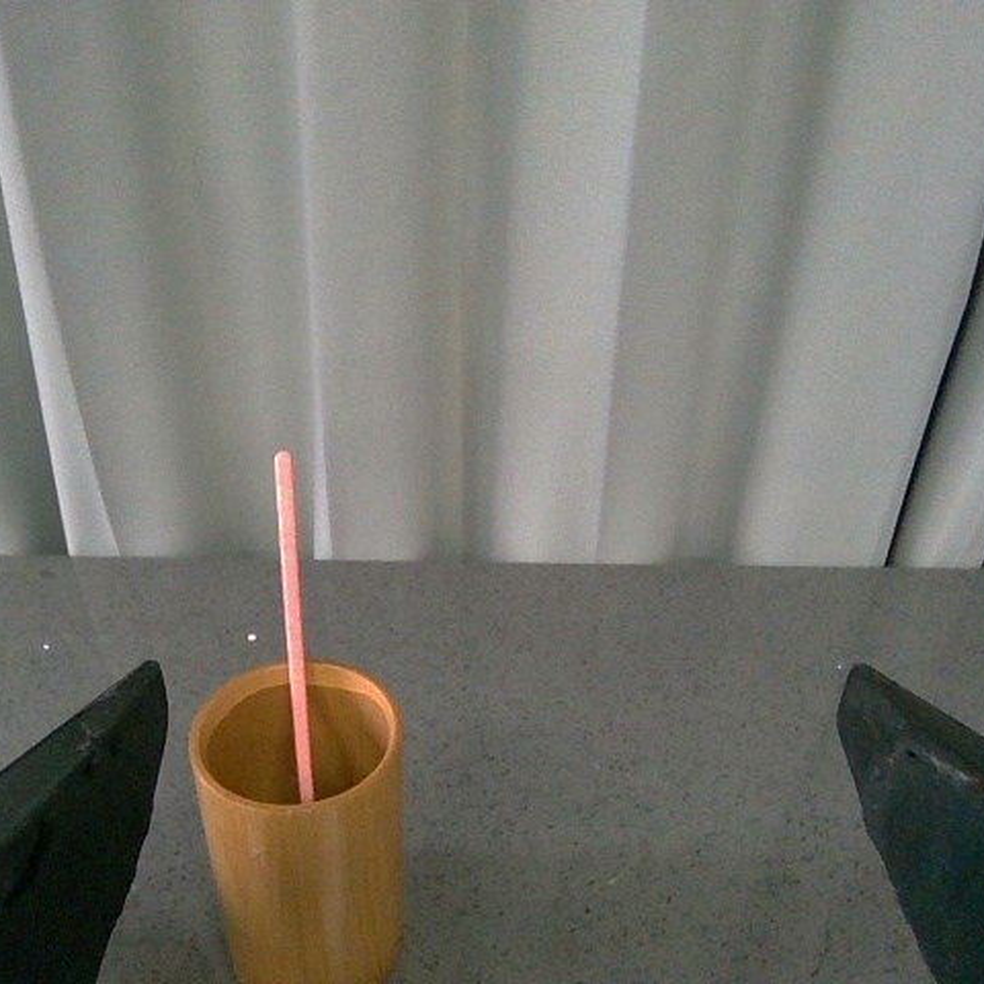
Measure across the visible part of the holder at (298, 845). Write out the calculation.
Actual size ≈ 7.4 cm
Edge pixels: (203, 824), (400, 820)
Size in pixels = √((400 - 203)² + (824 - 820)²) = 197 px
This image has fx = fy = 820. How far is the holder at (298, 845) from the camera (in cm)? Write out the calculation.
Depth = focal length × actual size / size in pixels = 820 × 7.4 / 197 = 30.8 cm
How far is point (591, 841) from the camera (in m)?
0.418
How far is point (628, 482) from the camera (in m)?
0.606
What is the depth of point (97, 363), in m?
0.561
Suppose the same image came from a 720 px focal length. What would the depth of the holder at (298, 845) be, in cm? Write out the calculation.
Depth = focal length × actual size / size in pixels = 720 × 7.4 / 197 = 27.0 cm
